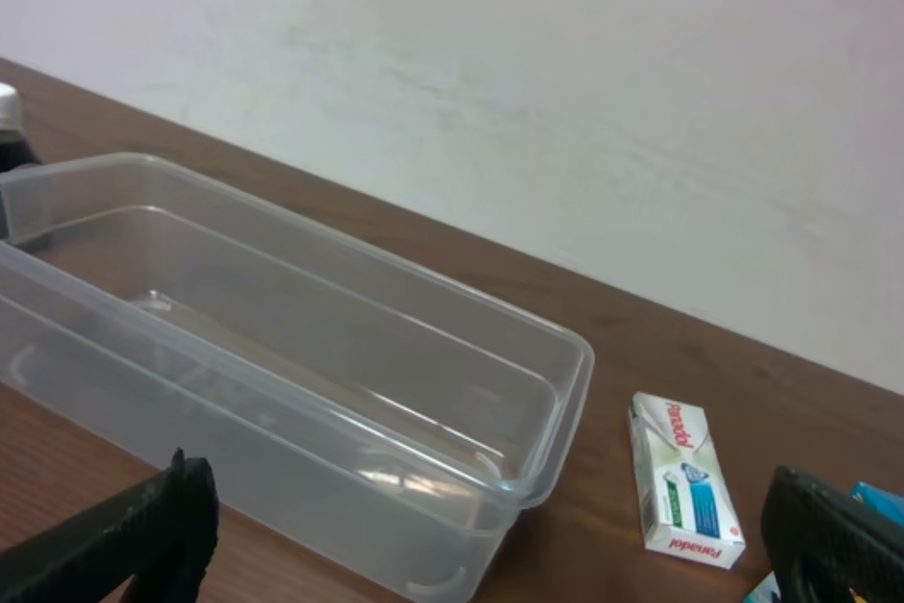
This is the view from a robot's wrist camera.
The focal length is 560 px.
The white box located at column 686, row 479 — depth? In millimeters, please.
334 mm
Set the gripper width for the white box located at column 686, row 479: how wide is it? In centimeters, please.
5.2 cm
